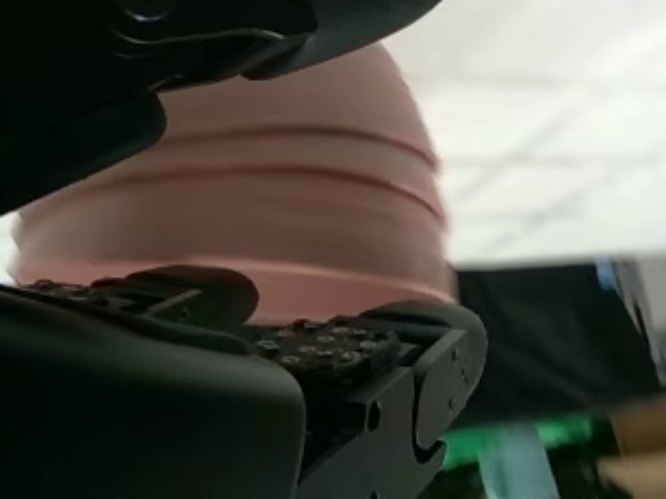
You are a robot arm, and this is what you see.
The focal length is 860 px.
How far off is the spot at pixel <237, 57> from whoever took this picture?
0.097 meters
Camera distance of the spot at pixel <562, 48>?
0.314 meters
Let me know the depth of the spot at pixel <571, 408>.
1.036 meters
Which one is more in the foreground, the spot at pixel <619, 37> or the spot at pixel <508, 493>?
the spot at pixel <619, 37>
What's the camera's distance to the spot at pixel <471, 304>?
1.000 meters
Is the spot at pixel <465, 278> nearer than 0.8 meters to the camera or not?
no
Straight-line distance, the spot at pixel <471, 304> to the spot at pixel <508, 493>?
0.222 meters
